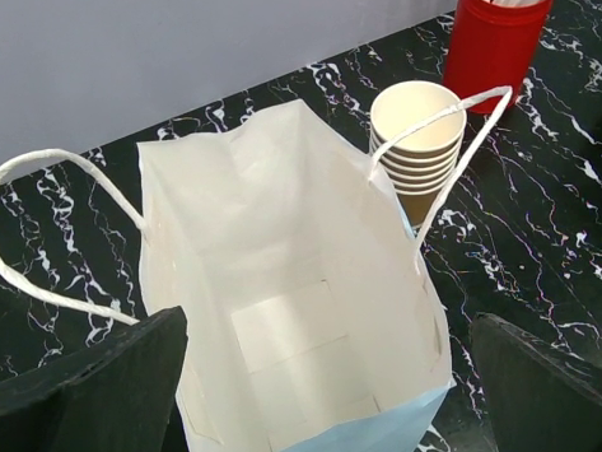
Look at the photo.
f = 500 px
How much extra depth does point [110, 141] have over point [586, 357], in m? Tell me briefly. About 0.222 metres further away.
Ranking point [351, 209] and point [237, 213] by distance from the camera, which comes out farther? Tell me briefly. Probably point [237, 213].
How much further away from here is point [41, 231] than point [503, 377], in m? Tell me briefly. Close to 0.508 metres.
How much distance separates the camera from point [4, 413], in m? Tell me briefly. Its depth is about 0.071 metres.
What's the distance between point [41, 231] and point [110, 141], in m? Tell me briefly. Estimated: 0.150 metres.
